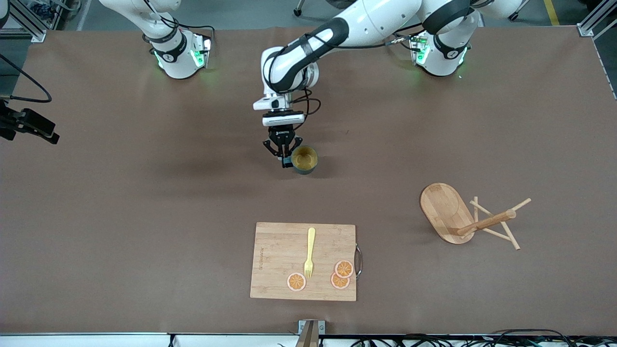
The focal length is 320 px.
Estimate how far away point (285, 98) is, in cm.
95.1
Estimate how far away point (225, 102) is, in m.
1.25
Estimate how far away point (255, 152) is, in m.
1.17
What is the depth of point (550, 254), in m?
1.02
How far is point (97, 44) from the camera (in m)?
1.36
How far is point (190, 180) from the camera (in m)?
1.14
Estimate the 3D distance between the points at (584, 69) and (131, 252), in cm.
184.0
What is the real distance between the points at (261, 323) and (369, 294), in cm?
34.3
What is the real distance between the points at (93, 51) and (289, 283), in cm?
126.3
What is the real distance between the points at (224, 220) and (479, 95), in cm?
107.6
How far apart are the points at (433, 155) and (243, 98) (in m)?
0.75
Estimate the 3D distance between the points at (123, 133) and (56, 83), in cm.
39.8
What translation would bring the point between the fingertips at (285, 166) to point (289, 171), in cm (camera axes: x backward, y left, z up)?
-10.3, -0.8, -1.8
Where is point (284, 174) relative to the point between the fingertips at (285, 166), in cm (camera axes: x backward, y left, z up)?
-10.1, 0.9, -2.7
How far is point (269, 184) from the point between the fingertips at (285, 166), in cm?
12.4
